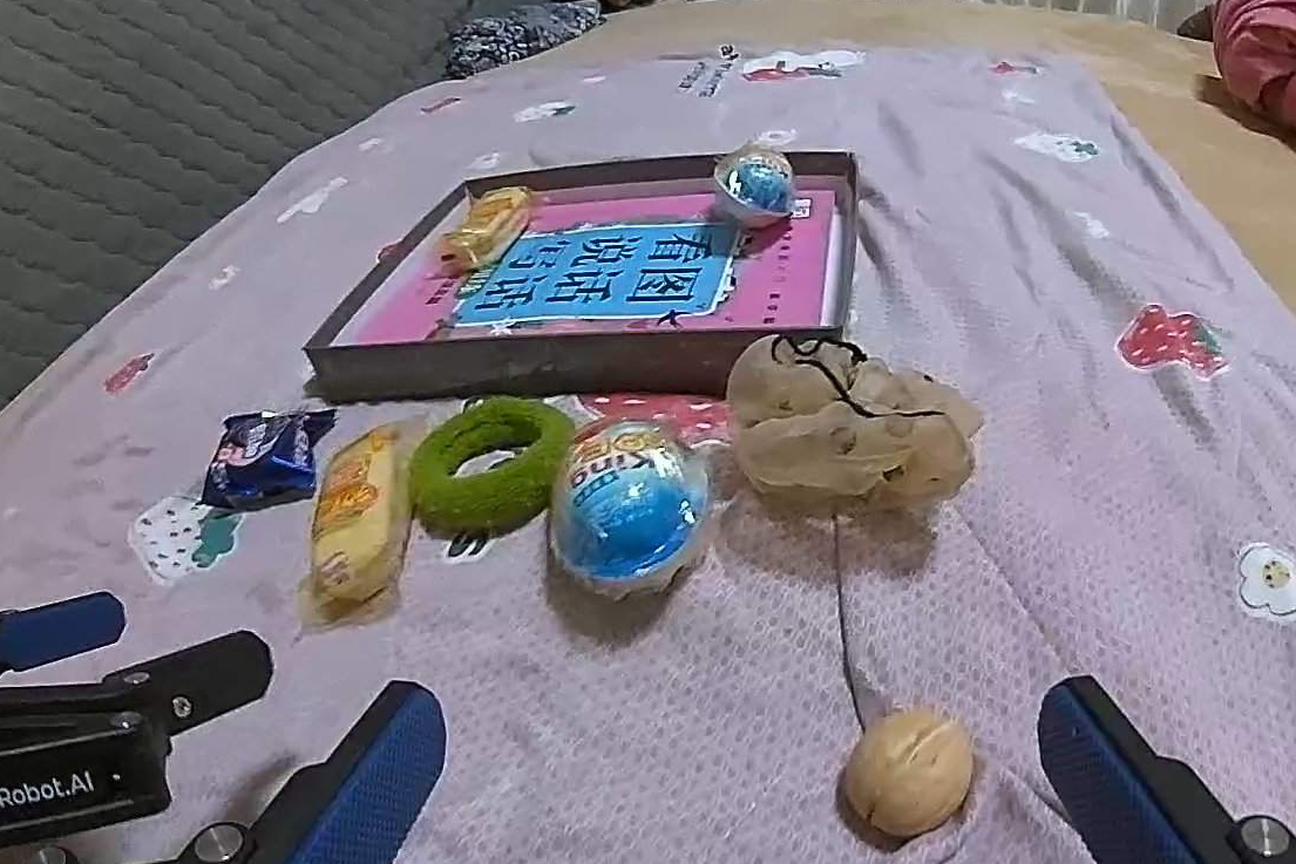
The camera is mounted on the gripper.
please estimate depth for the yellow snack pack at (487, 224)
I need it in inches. 17.7 in
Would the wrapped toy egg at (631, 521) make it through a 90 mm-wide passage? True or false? true
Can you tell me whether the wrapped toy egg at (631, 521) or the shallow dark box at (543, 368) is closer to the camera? the wrapped toy egg
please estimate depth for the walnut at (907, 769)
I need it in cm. 17.1 cm
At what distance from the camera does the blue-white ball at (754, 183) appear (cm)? 40.3 cm
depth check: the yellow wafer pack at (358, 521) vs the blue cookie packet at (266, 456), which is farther the blue cookie packet
